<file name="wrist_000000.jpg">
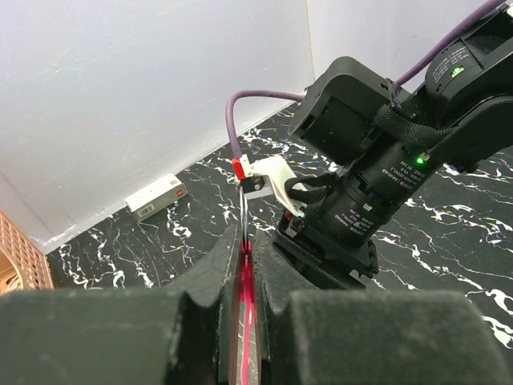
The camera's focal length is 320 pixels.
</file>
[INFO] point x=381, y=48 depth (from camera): 0.712 m.
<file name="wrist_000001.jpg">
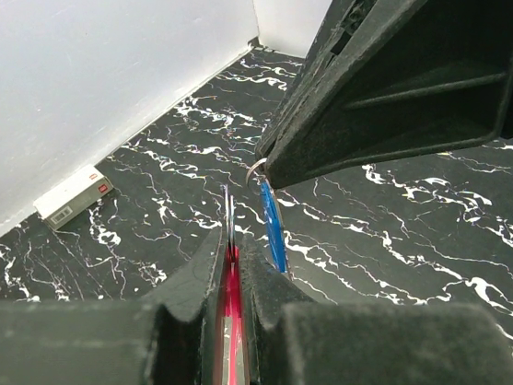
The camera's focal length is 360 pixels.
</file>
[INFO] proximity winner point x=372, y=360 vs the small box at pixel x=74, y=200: Point x=372, y=360.
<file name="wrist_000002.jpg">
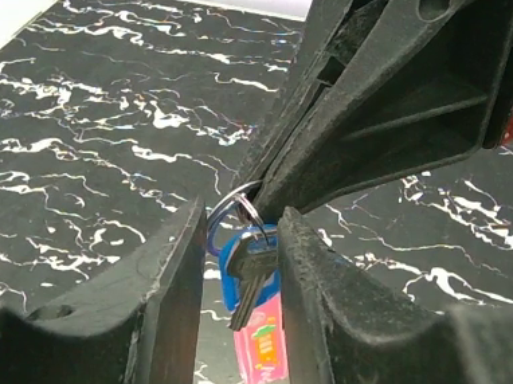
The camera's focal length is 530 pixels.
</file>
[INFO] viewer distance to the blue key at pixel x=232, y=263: 0.165 m.
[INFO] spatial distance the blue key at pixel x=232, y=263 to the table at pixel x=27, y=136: 0.490 m.
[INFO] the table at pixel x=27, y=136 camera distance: 0.579 m.
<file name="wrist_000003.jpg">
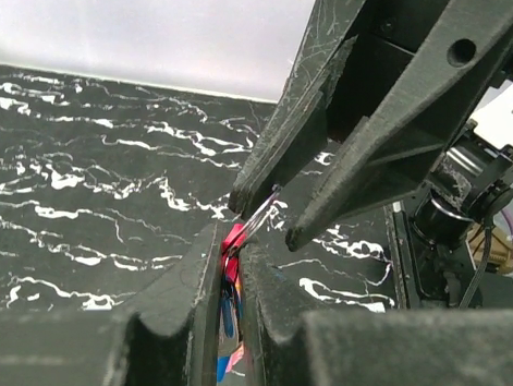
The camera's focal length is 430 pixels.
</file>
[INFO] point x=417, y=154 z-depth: 0.179 m.
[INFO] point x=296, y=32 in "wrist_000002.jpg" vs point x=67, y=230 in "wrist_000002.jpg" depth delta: 0.190 m.
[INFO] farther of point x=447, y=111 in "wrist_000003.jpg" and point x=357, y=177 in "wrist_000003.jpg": Point x=447, y=111 in "wrist_000003.jpg".
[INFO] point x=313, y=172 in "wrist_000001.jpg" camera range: 0.130 m.
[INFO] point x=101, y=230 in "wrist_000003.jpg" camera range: 0.484 m.
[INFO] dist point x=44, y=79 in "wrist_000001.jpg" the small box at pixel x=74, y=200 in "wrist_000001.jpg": 0.208 m.
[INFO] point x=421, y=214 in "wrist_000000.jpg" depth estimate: 0.477 m.
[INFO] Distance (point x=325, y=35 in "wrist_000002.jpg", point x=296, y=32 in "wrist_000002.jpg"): 0.561 m.
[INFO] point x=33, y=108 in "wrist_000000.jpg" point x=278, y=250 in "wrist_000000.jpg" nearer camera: Point x=278, y=250 in "wrist_000000.jpg".
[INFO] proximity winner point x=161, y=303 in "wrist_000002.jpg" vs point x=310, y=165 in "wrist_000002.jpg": Point x=161, y=303 in "wrist_000002.jpg".
